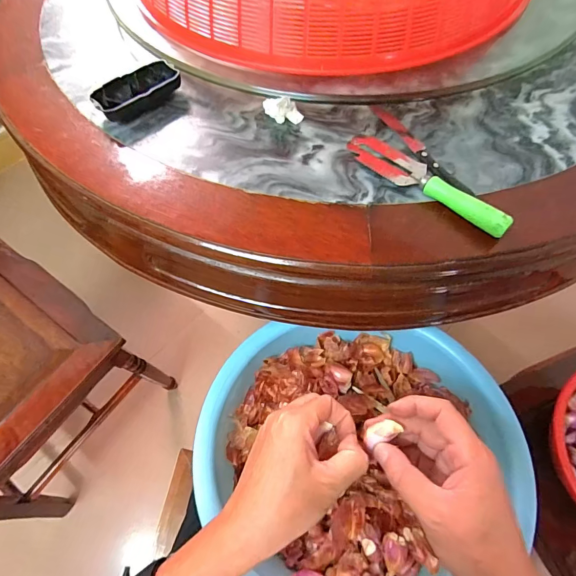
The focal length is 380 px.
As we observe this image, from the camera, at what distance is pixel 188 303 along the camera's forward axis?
120.5cm

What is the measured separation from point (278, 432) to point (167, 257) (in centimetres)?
26.0

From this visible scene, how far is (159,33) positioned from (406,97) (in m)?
0.352

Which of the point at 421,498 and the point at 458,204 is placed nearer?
the point at 421,498

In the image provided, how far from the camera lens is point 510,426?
411mm

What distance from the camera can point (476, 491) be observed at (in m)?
0.267

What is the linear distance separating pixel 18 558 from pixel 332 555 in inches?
37.93

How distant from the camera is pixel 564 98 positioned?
48.8 centimetres

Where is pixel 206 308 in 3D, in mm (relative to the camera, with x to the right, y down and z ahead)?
(-257, 64, 1201)

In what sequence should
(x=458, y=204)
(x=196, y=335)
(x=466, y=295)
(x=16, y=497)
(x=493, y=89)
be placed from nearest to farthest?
(x=458, y=204)
(x=466, y=295)
(x=493, y=89)
(x=16, y=497)
(x=196, y=335)

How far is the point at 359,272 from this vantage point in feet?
1.241

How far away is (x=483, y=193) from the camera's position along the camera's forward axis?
41.8 centimetres

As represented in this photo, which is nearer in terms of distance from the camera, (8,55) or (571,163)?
(571,163)

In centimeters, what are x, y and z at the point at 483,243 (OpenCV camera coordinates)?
(19.6, -4.5, 38.4)

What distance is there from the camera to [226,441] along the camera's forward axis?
0.442 m

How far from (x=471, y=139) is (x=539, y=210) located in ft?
0.391

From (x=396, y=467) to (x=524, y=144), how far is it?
0.399m

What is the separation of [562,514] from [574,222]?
0.481m

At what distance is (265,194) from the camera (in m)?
0.419

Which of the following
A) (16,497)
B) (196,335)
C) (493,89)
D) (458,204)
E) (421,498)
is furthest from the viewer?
(196,335)

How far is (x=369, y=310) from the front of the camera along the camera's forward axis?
439 millimetres

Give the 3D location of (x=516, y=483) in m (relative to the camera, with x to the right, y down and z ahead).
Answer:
(0.228, 0.196, 0.382)

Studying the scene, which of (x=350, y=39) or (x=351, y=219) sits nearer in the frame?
(x=351, y=219)
